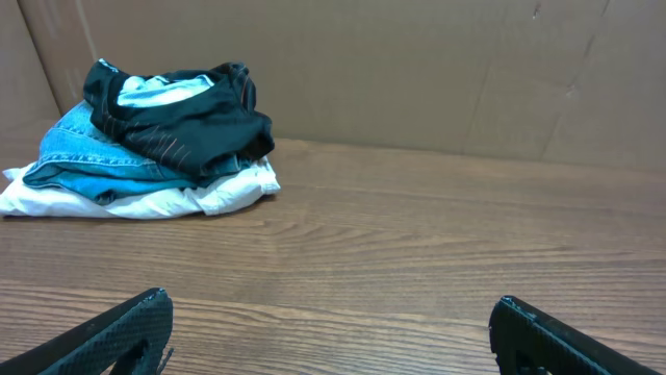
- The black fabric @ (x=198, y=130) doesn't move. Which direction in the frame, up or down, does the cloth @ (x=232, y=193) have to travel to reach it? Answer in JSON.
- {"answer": "up"}
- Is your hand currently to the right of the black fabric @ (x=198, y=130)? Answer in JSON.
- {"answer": true}
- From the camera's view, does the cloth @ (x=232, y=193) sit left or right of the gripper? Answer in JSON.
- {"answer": "left"}
